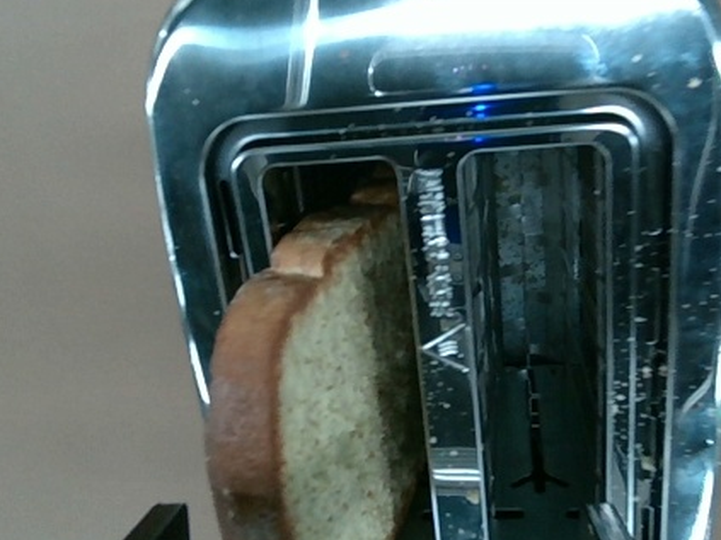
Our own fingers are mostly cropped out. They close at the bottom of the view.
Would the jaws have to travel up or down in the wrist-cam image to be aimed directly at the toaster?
Up

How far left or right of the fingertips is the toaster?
0.031 m right

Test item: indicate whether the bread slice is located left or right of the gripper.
Left

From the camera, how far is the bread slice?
0.161 m

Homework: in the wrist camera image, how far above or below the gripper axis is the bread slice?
0.024 m up

